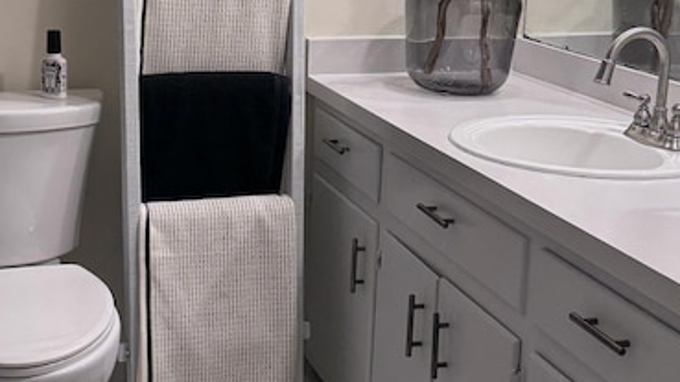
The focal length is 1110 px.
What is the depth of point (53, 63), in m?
2.480
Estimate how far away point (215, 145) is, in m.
2.402
